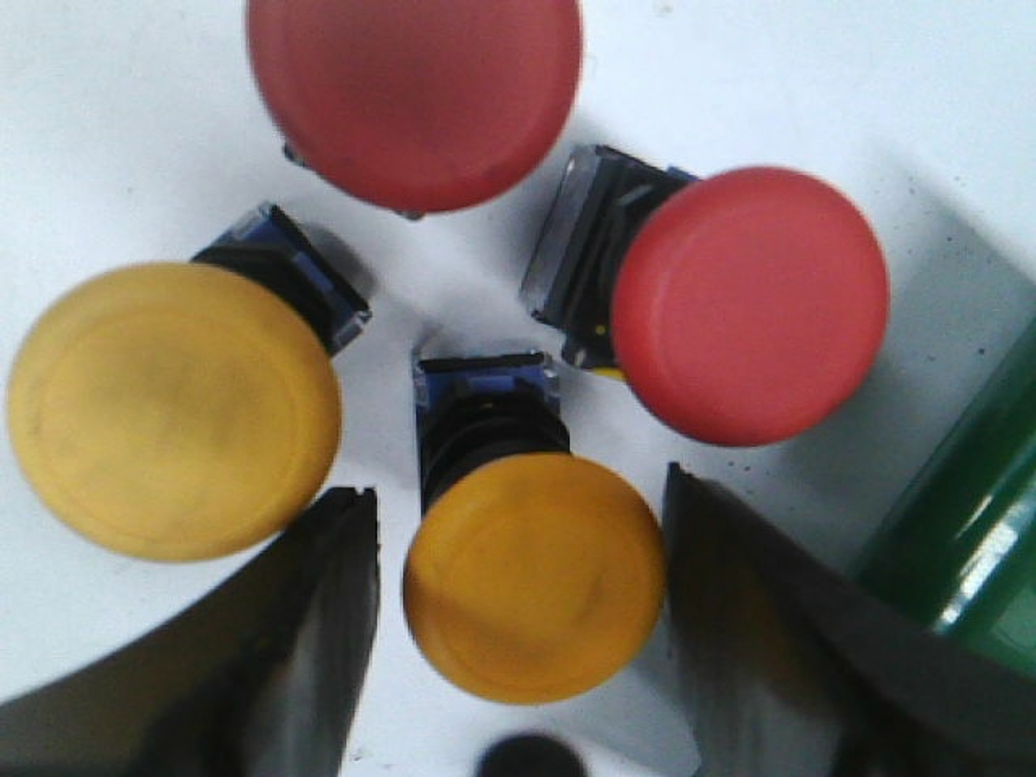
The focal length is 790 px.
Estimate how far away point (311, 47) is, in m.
0.09
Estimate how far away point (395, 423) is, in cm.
17.9
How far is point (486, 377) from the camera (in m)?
0.16
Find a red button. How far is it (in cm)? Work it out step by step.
Location: (750, 306)
Edges: (750, 169), (750, 444)
Size in pixels = 444 - 169 = 275 px
Actual size ~ 3.7 cm
Depth = focal length * actual size / size in pixels = 790 * 3.7 / 275 = 10.6 cm
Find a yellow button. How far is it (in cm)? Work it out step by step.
Location: (174, 408)
Edges: (174, 264), (174, 559)
Size in pixels = 559 - 264 = 295 px
Actual size ~ 3.7 cm
Depth = focal length * actual size / size in pixels = 790 * 3.7 / 295 = 9.9 cm
